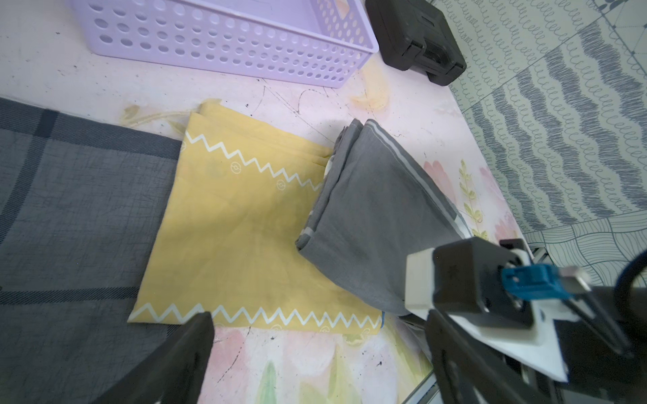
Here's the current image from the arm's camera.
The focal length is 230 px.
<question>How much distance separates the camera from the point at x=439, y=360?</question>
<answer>0.088 metres</answer>
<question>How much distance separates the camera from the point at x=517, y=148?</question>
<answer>0.563 metres</answer>
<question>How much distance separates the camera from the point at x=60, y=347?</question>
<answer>0.146 metres</answer>
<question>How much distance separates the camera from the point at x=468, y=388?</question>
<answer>0.078 metres</answer>
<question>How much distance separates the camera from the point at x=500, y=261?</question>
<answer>0.119 metres</answer>
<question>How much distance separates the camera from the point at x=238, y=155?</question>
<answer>0.231 metres</answer>
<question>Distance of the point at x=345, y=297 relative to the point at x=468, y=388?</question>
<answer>0.174 metres</answer>
